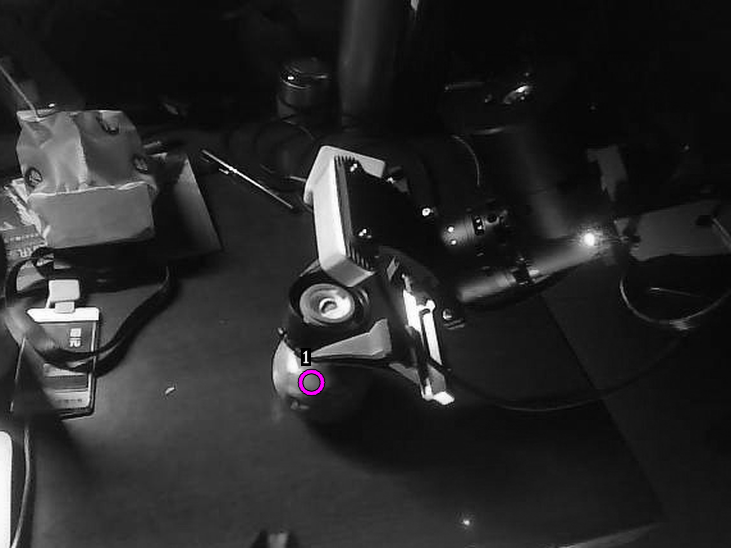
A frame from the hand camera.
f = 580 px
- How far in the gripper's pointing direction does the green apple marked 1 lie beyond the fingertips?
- ~29.3 centimeters.
